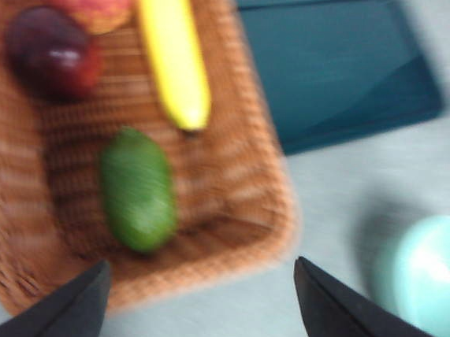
1. How much farther forward along the approach axis is the basket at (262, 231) than the fingertips?
124 mm.
2. In this picture, how far from the camera is the avocado?
231 mm.
3. Is the basket on the gripper's right or left side?
Right.
4. What lateral correction lines the TCP up with the avocado?
Left by 44 mm.
